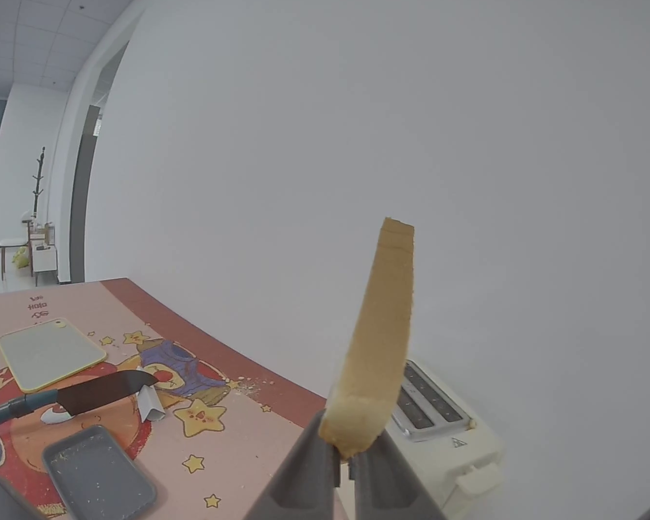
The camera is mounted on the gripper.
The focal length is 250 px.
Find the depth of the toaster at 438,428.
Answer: 20.2 cm
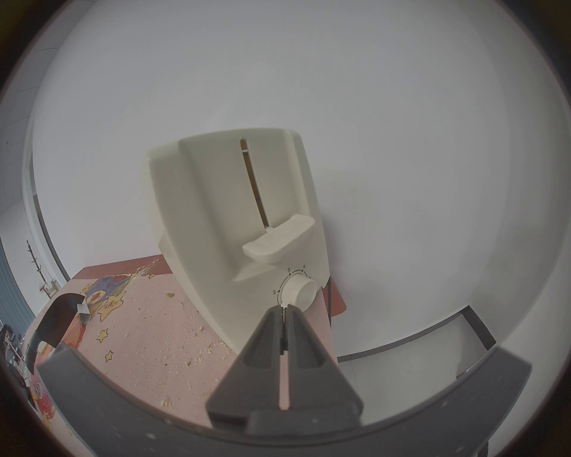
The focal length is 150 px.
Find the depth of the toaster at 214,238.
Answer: 7.7 cm
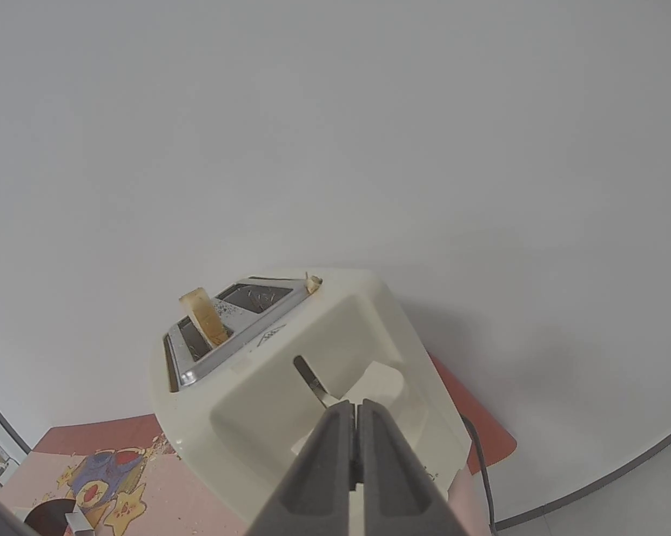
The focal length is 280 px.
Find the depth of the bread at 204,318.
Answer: 14.6 cm
